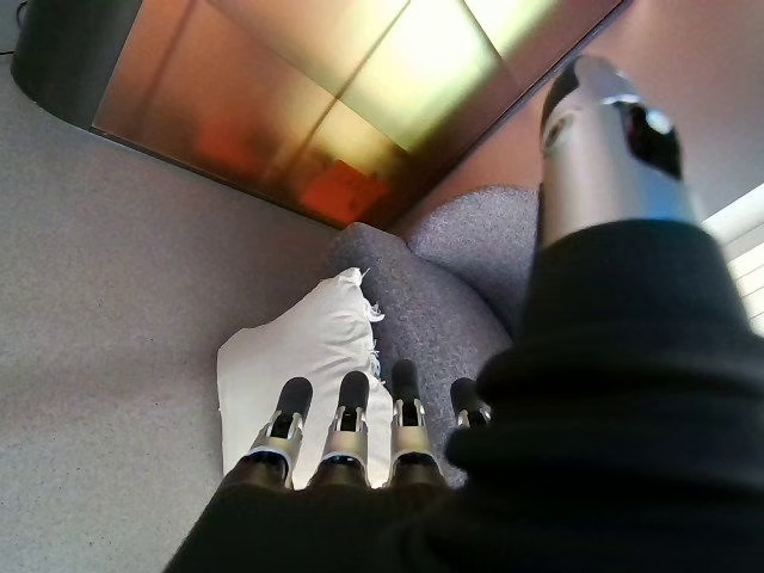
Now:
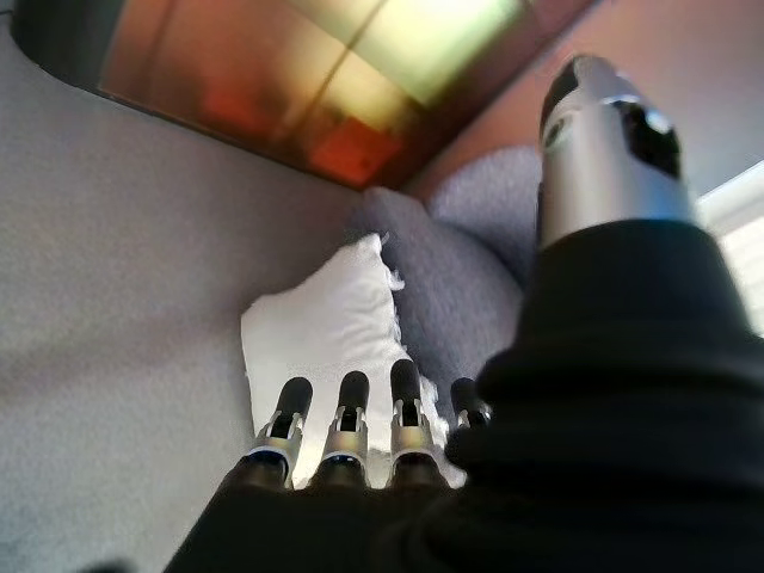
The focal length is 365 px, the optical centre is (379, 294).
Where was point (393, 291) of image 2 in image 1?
[372, 324]
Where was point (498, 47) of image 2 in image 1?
[476, 102]
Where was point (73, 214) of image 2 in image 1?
[54, 243]
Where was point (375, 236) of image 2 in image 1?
[355, 269]
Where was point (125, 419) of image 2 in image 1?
[86, 454]
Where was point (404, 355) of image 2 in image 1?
[382, 388]
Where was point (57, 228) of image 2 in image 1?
[36, 256]
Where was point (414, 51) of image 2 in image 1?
[398, 104]
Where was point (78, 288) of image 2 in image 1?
[50, 316]
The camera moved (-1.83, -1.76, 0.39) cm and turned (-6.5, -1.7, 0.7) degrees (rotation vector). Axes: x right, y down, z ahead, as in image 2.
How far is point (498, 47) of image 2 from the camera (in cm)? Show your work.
In image 1: (476, 102)
Lens distortion: small
Corrected for the turn = (476, 102) rotated by (6.5, 1.7, -0.7) degrees = (492, 42)
Parallax in x = 492 − 498 = -6 px, too small to triangulate
Depth ≈ 125.0 cm
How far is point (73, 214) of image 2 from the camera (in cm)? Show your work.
In image 1: (54, 243)
Lens distortion: small
Corrected for the turn = (54, 243) rotated by (6.5, 1.7, -0.7) degrees = (65, 206)
Parallax in x = 65 − 73 = -8 px, too small to triangulate
Depth ≈ 71.7 cm
